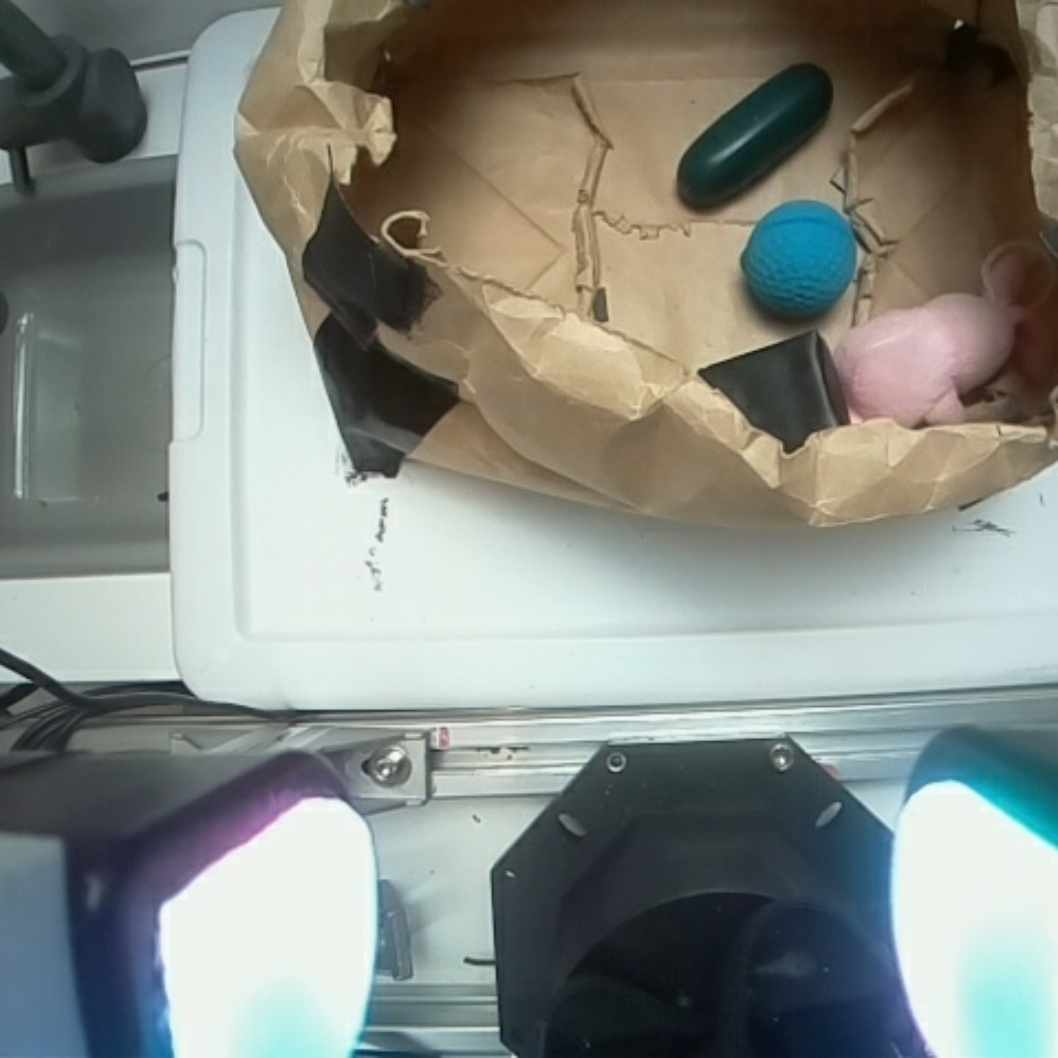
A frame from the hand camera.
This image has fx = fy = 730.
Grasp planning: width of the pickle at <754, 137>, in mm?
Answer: 27 millimetres
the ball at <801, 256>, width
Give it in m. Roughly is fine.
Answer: 0.04 metres
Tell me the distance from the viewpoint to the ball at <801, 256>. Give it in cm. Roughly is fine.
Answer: 25 centimetres
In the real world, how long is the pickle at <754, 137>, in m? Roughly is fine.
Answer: 0.07 metres
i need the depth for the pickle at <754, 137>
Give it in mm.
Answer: 270 millimetres
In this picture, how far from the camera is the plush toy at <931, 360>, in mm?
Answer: 250 millimetres
